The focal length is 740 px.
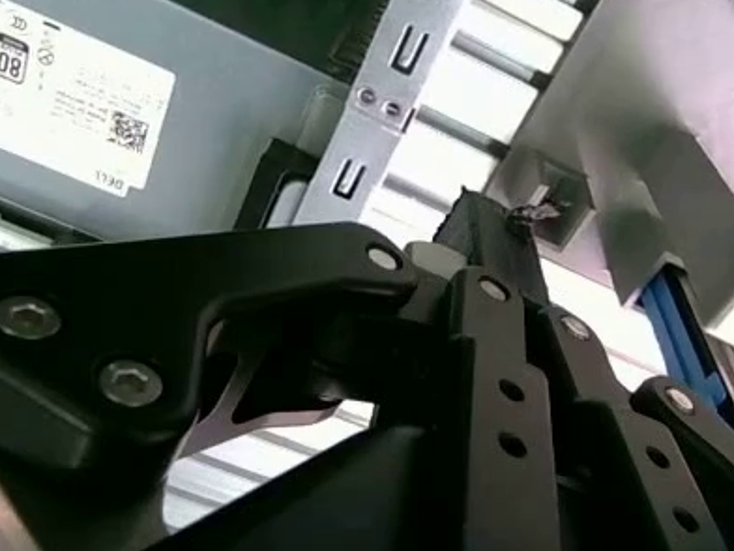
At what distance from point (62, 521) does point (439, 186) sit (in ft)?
1.068

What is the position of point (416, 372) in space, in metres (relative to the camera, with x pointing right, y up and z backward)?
(0.008, -0.015, -0.111)

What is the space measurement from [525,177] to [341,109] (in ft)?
0.563

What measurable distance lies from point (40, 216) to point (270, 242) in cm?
14.8

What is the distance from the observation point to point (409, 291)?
0.115 meters

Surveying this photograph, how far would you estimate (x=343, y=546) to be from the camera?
70mm

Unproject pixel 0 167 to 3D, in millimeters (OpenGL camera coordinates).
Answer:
(-105, 31, -223)

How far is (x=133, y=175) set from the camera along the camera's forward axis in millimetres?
219

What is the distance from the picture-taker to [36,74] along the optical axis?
0.207m

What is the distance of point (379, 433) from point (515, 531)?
0.92 inches

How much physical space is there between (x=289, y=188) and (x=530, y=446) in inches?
5.21

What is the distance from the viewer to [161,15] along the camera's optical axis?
0.640 ft

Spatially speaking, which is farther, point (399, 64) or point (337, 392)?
point (399, 64)

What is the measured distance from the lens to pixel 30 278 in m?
0.082

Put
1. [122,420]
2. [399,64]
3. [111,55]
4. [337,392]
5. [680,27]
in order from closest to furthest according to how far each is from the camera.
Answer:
[122,420], [337,392], [399,64], [111,55], [680,27]

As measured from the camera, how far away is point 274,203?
205 mm

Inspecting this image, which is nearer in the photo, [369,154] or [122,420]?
[122,420]

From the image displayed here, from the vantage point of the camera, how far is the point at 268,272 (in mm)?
101

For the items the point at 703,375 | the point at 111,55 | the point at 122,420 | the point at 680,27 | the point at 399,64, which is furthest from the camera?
the point at 680,27

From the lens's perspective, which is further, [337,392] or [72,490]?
[337,392]

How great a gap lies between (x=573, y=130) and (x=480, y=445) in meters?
0.300

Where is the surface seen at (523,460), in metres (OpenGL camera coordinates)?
(0.017, -0.020, -0.080)

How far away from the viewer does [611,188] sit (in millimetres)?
365
